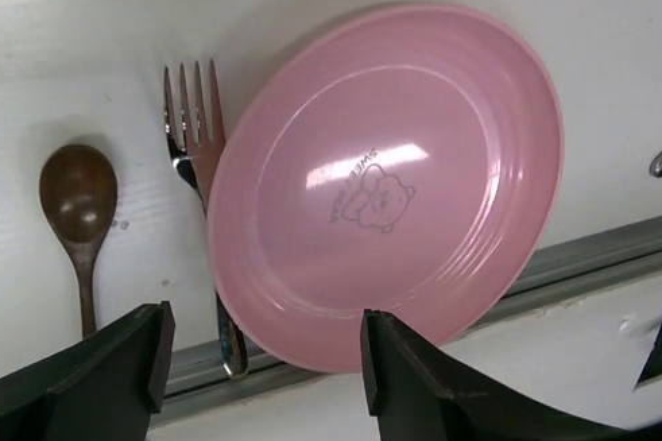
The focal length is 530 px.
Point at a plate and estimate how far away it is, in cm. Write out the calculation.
Location: (387, 174)
Opposite edges: (254, 341), (516, 36)
Apparent size = √((516 − 254)² + (341 − 36)²) = 402 px
Real size ≈ 19.7 cm
Distance = focal length × real size / apparent size = 530 × 19.7 / 402 = 26.0 cm
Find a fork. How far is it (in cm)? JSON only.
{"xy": [196, 157], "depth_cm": 24.8}
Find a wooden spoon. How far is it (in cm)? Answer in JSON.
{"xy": [78, 180], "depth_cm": 22.2}
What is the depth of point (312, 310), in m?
0.302
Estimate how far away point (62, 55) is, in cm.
21.2
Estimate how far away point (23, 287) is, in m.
0.252
